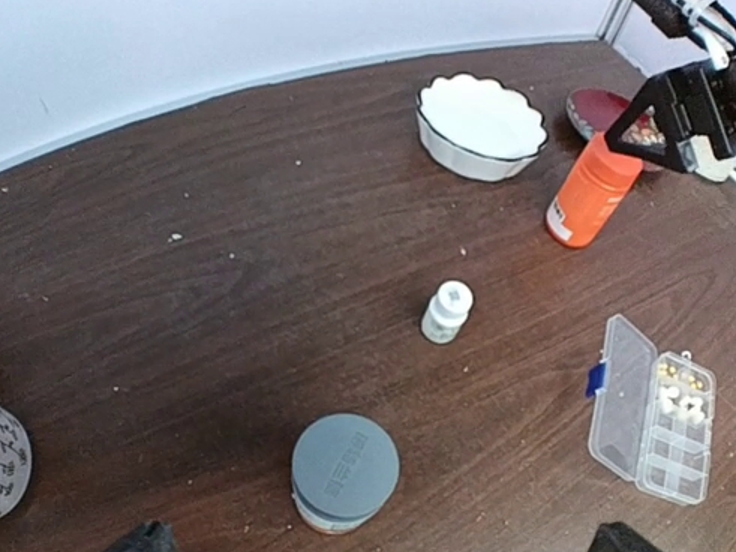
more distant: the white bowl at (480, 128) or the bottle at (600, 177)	The white bowl.
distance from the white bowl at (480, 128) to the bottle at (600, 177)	0.156 m.
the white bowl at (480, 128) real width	0.133 m.
